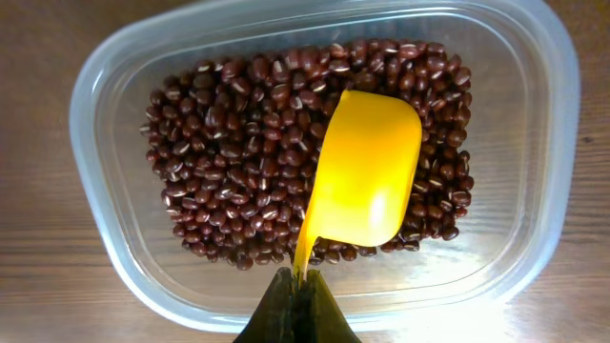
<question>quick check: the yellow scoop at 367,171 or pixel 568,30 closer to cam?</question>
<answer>The closer one is the yellow scoop at 367,171.</answer>
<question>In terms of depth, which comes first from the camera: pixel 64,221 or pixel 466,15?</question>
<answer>The nearer one is pixel 466,15.</answer>
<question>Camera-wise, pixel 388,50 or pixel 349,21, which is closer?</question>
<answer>Pretty sure it's pixel 388,50.</answer>
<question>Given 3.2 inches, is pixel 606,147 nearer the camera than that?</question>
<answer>no</answer>
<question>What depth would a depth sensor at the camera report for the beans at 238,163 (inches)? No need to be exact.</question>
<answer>5 inches, roughly.</answer>
